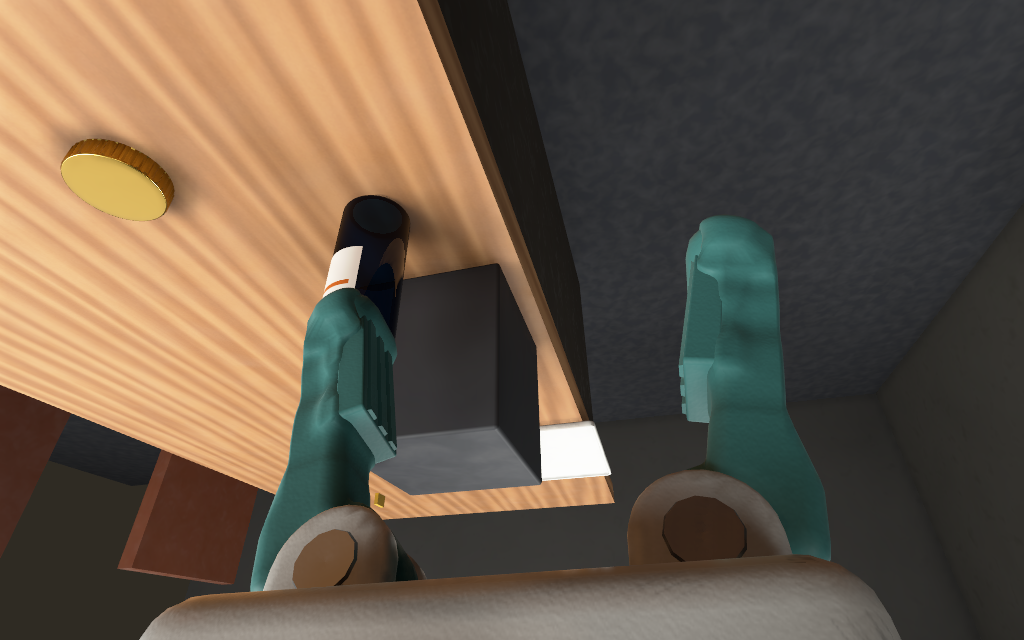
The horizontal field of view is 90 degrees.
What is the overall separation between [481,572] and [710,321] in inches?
115.37

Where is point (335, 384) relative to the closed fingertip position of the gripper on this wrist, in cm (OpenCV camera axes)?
(-3.9, 2.0, -2.1)

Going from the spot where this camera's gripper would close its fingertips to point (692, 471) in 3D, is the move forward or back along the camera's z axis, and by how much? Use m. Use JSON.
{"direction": "back", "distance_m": 0.055}

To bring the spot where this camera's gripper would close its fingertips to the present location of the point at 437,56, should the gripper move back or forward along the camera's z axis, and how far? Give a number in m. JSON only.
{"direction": "forward", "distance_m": 0.224}

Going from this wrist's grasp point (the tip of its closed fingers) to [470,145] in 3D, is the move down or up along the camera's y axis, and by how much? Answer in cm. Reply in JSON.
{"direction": "up", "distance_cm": 13.1}

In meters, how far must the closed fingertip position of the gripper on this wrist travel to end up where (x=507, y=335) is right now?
0.392

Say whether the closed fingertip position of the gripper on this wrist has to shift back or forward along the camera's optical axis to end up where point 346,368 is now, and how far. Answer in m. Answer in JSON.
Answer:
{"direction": "back", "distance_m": 0.018}

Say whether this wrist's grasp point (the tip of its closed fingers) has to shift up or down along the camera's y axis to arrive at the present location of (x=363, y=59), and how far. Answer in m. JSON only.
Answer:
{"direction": "up", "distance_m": 0.169}

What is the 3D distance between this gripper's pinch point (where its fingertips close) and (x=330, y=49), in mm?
306

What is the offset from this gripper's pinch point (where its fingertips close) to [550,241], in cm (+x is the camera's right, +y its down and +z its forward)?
(7.7, -15.8, 96.1)

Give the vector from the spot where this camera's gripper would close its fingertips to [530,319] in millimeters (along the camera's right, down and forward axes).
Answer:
(18, 6, 497)

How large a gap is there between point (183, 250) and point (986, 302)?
2.309m

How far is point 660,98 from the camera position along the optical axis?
4.064ft

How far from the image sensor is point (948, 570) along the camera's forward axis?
221.6 centimetres

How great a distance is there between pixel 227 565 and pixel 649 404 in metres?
2.017

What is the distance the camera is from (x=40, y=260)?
52.0cm

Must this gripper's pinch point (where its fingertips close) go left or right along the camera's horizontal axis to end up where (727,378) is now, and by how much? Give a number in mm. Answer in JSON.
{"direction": "right", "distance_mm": 29}

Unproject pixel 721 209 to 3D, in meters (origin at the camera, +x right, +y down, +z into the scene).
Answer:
(0.630, -0.332, 1.551)

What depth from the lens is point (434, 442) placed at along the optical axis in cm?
45.5

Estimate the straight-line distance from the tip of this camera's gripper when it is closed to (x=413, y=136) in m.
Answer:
0.319
